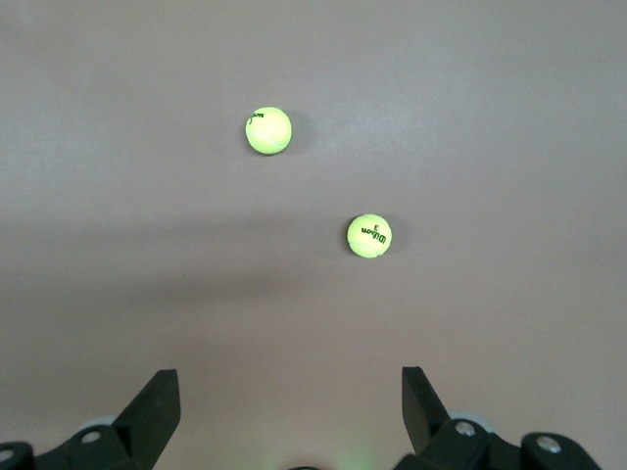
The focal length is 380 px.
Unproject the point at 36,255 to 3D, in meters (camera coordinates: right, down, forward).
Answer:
(-0.467, 0.031, 0.628)

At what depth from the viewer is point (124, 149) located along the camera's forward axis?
60.0 centimetres

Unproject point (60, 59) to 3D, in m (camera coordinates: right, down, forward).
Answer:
(-0.391, -0.272, 0.574)

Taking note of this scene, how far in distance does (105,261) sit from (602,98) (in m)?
0.848

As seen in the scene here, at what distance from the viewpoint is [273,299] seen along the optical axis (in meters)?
0.649

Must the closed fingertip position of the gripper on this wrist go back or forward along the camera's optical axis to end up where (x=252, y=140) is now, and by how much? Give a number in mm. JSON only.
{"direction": "forward", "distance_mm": 388}

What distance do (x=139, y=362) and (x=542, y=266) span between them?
720 mm

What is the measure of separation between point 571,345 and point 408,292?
12.46 inches

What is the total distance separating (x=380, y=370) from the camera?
2.218ft

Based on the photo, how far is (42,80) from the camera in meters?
0.579

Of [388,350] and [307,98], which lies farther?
[388,350]

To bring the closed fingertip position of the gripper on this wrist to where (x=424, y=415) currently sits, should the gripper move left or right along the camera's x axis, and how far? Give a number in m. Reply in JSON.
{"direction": "right", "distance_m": 0.044}

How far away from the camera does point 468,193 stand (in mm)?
620

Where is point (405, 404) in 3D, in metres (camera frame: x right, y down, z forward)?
(0.036, 0.067, 0.150)

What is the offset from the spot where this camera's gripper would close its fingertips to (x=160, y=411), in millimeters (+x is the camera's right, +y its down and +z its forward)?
(-44, 2, -32)

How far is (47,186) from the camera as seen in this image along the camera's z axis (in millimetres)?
608

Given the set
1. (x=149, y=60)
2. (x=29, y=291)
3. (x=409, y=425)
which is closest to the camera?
(x=409, y=425)

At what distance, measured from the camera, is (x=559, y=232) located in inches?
24.94

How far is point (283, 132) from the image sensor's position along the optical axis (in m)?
0.548

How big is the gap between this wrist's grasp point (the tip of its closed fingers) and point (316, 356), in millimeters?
528

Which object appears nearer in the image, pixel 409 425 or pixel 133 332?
pixel 409 425

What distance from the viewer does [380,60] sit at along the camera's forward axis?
0.581 m

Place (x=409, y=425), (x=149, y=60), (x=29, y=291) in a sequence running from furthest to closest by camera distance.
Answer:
(x=29, y=291), (x=149, y=60), (x=409, y=425)

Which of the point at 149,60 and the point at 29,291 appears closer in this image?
the point at 149,60

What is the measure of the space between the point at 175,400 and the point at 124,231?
0.545m

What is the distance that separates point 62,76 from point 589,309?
953 millimetres

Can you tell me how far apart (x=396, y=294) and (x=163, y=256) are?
1.309 feet
